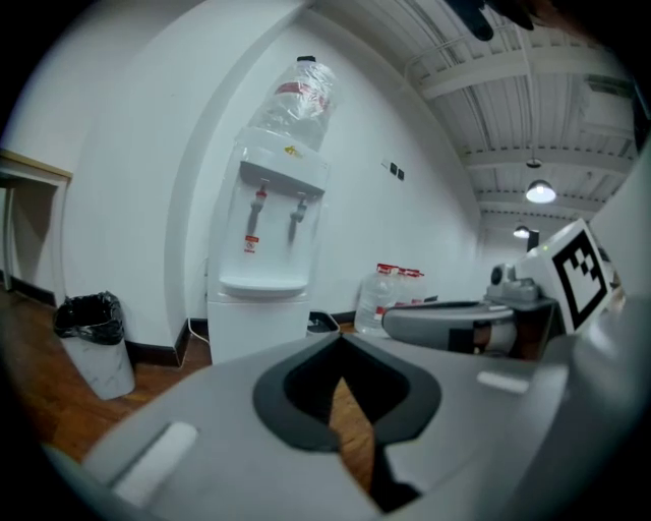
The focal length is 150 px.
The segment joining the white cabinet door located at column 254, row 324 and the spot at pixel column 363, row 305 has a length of 31 inches.
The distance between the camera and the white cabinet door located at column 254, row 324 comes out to 15 inches.
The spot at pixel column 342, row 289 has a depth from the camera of 40 inches.
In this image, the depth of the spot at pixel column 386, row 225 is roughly 46 inches.
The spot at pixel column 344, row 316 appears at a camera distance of 41 inches.
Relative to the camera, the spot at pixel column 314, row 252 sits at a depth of 17 inches.
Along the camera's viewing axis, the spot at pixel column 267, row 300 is 15 inches out.
